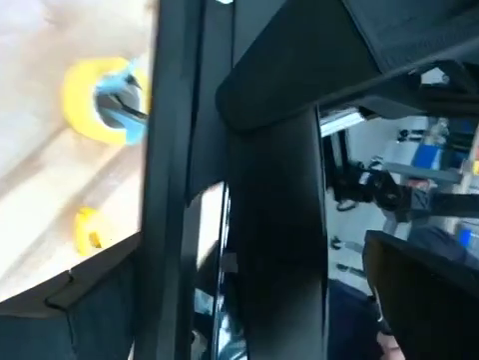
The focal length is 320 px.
How does the arm need to move the fingertips, in the gripper frame, to reach the yellow tape roll near (x=87, y=73)? Answer: Looks like 10.5 centimeters left, 5.1 centimeters up and 13.4 centimeters forward.
